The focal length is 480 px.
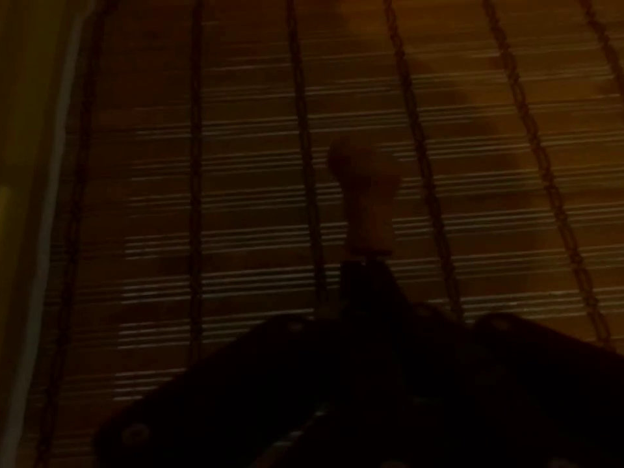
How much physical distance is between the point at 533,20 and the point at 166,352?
0.258 m

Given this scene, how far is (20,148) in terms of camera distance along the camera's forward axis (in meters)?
0.192

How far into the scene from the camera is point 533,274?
8.13 inches

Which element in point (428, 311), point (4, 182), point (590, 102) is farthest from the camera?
point (590, 102)

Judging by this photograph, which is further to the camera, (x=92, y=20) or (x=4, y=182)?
(x=92, y=20)

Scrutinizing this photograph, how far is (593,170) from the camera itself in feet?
0.756

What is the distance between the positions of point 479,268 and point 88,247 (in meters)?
0.169

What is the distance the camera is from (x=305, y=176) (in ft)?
0.738

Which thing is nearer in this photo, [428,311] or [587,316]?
[428,311]

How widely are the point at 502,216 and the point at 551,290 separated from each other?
37 millimetres

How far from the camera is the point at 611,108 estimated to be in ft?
0.810

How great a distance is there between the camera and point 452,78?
253 millimetres

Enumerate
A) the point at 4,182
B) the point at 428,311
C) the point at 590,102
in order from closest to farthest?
the point at 428,311, the point at 4,182, the point at 590,102

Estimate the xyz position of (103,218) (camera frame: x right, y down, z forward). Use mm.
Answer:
(-95, -7, 210)

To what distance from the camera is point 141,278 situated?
7.82 inches

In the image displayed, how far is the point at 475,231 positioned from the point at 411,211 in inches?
1.12

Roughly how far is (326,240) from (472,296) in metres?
0.064

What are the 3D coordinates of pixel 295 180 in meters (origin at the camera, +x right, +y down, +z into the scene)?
(-0.008, -0.025, 0.224)

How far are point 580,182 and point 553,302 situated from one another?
6.3 cm

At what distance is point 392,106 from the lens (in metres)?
0.244

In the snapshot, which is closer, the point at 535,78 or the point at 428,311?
the point at 428,311

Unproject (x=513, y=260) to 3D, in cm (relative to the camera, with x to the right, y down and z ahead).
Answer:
(8.5, 1.1, 20.9)

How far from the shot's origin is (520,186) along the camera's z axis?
226 mm
